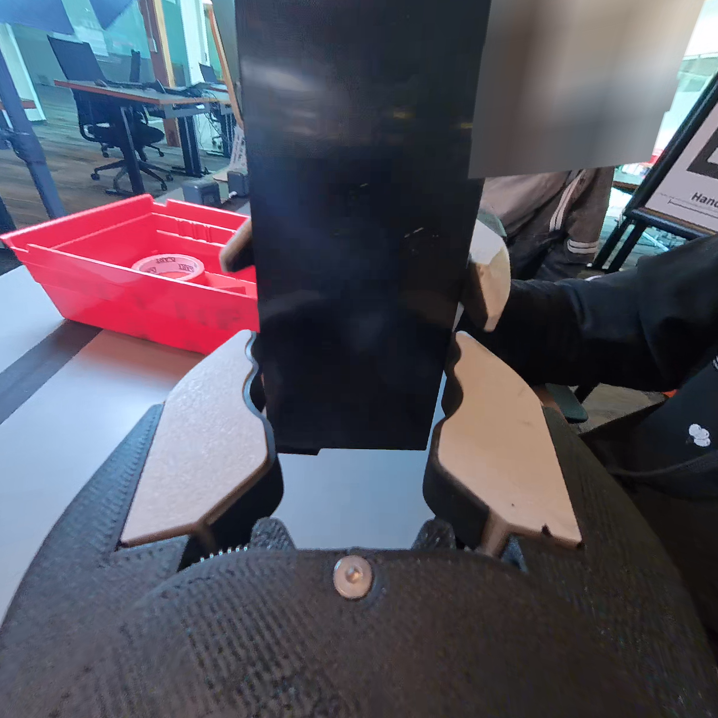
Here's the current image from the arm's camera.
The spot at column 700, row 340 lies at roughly 12.3 in from the camera.
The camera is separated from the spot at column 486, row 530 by 2.5 in.
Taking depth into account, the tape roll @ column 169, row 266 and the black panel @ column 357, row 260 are 20.3 in apart.
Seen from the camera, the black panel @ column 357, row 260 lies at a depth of 4.1 in.
